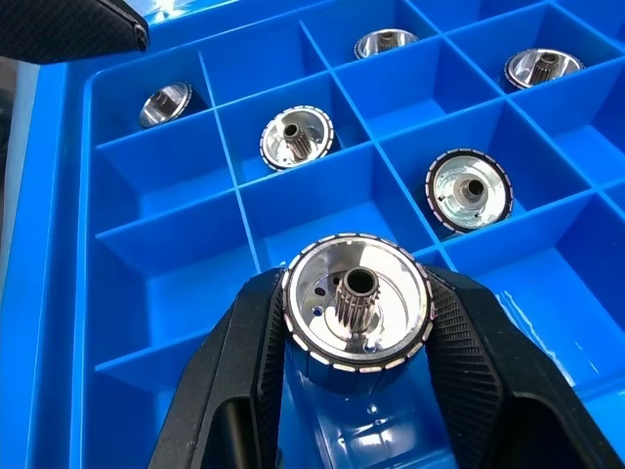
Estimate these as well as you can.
How far is the spot at column 23, row 430 located from the spot at column 589, row 99 in cm? Format: JSON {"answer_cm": 22.0}
Taking 35 cm as the threshold, is the spot at column 143, row 167 beyond it from the camera? Format: JSON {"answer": false}
What's the camera's distance to the spot at column 23, row 430 in cm? Format: JSON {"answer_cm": 8.9}
Which is nearer in depth, the spot at column 447, row 265 or the spot at column 309, row 125? Format: JSON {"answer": "spot at column 447, row 265"}
Where along the depth axis is the spot at column 524, row 216, counting from the camera in cm? Format: JSON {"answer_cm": 11.6}
what's the real distance the spot at column 447, row 265 to the spot at column 524, row 216
Measure in cm. Format: JSON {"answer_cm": 3.0}
Tell me how far it is between the spot at column 309, row 125 and the spot at column 494, row 279. Measure in cm. Format: JSON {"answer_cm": 9.4}
Please report the distance between the lens and the spot at column 494, row 279. Measure in cm. Format: JSON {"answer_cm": 13.7}
